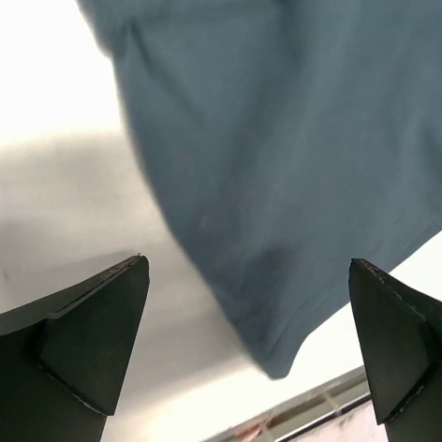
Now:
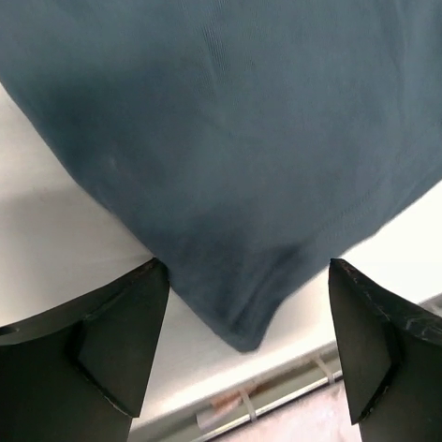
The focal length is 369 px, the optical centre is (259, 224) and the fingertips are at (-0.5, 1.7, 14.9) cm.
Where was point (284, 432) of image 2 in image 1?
out of view
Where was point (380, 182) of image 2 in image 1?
[383, 241]
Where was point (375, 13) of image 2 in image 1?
[383, 125]
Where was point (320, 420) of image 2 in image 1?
out of view
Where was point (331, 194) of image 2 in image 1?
[348, 249]
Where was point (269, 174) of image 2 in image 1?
[306, 232]
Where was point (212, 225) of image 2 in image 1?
[263, 267]
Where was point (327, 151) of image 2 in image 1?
[347, 217]
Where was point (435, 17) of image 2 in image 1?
[421, 129]
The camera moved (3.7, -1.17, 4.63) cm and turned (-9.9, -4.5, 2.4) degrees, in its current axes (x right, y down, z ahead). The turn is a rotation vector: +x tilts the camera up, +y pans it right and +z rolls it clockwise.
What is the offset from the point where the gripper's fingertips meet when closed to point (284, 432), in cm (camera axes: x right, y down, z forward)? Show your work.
Same point in image 1: out of view, so can't triangulate
Estimated depth: about 22.8 cm
Right of the camera: about 1.5 cm
Down from the camera: about 13.0 cm
Offset = (right, down, depth) - fingertips = (1.5, 13.0, 22.8) - (-0.5, 1.7, 14.9) = (2.0, 11.3, 7.9) cm
Would closing now pinch that exact spot? no
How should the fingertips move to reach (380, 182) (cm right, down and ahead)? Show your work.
Same point in image 1: (383, 241)
Lens distortion: small
With the camera's turn undone = (383, 241) rotated by (9.9, 4.5, -2.4) degrees = (417, 170)
Shift in x = 417 - 380 = 37 px
Pixels from centre = 417 - 259 = 158 px
Depth = (focal length * move right - pixels from centre * move ahead) / shift = (369 * 3.7 - 158 * 4.63) / 37 = (1365.3 - 731.54) / 37 = 633.76 / 37 = 17.1 cm
Right of the camera = (x - centre x) * depth / focal length = (380 - 259) * 17.1 / 369 = 5.6 cm
Down from the camera = (y - centre y) * depth / focal length = (182 - 224) * 17.1 / 369 = -1.9 cm
Offset = (right, down, depth) - fingertips = (5.6, -1.9, 17.1) - (-0.5, 1.7, 14.9) = (6.1, -3.6, 2.2) cm
Would closing now pinch that exact spot? no
